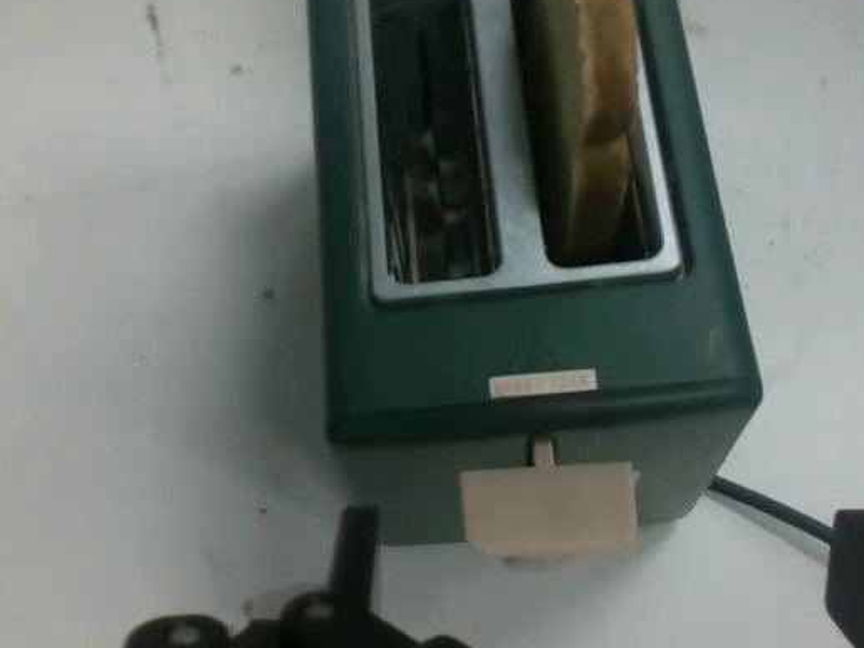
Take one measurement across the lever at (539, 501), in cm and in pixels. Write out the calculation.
True size ~ 5.4 cm
Opposite edges: (461, 511), (635, 489)
Size in the image = sqrt((635 - 461)**2 + (511 - 489)**2) = 175 px
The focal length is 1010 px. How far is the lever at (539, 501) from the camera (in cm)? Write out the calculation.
Distance = focal length * true size / size in the image = 1010 * 5.4 / 175 = 31.2 cm
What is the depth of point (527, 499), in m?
0.313
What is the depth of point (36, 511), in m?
0.460
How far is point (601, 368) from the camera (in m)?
0.294
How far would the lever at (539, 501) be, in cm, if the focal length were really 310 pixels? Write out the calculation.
Distance = focal length * true size / size in the image = 310 * 5.4 / 175 = 9.6 cm
